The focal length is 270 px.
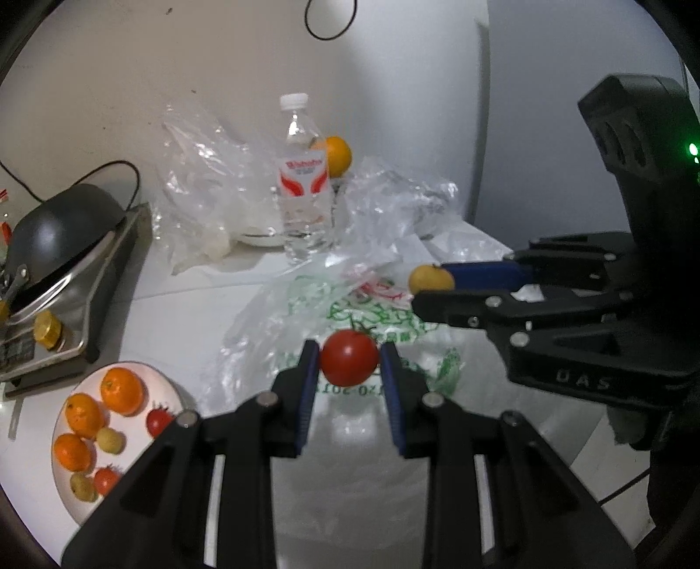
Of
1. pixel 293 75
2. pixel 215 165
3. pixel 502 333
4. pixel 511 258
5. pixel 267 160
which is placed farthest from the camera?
pixel 293 75

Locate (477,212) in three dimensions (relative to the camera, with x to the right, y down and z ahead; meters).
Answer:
(0.344, -0.184, 0.633)

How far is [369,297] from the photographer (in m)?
0.275

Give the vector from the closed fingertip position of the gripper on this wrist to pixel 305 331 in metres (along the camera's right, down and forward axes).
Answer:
(-0.039, 0.011, 0.112)

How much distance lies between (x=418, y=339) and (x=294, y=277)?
0.133m

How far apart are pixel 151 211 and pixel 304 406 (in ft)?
2.054

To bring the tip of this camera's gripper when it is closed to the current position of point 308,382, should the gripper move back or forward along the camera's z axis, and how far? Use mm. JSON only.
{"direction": "back", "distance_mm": 40}

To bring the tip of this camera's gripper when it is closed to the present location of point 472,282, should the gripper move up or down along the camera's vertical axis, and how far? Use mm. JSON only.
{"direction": "up", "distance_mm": 35}

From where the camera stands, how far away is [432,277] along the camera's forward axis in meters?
0.138

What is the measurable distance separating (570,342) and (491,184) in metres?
0.626

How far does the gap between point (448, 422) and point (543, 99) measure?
2.004ft

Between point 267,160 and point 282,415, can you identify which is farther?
point 267,160

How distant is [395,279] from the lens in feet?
0.917

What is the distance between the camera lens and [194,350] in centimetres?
24.2

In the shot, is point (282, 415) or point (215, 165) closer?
point (282, 415)

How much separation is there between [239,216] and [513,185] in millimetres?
567

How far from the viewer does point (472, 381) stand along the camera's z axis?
20.8 cm

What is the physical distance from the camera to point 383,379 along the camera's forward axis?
104mm

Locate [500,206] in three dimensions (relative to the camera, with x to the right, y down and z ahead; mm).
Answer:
(371, -184, 558)

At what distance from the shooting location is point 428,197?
274mm

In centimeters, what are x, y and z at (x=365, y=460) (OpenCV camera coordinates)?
(1.3, 12.8, 16.2)

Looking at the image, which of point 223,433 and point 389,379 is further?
point 389,379

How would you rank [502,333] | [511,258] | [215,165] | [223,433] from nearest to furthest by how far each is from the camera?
1. [223,433]
2. [502,333]
3. [511,258]
4. [215,165]

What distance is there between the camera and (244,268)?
364 mm

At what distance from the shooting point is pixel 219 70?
38.2 centimetres

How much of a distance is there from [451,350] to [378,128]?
0.598 metres

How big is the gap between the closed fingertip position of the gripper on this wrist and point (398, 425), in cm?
6.2
